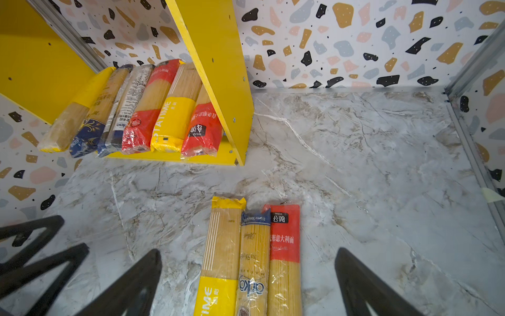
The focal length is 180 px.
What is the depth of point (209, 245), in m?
0.39
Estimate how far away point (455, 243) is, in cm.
32.8
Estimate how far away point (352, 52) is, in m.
0.50
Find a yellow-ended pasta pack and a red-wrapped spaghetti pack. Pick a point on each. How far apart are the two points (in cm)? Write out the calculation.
Yellow-ended pasta pack: pixel (216, 295), depth: about 33.9 cm
Red-wrapped spaghetti pack: pixel (202, 141), depth: about 33.2 cm
Gap in the image plane: about 27.7 cm
Depth gap = 33.9 - 33.2 = 0.7 cm
Distance = sqrt(gap in the image plane^2 + depth gap^2) = sqrt(27.7^2 + 0.7^2) = 27.7 cm
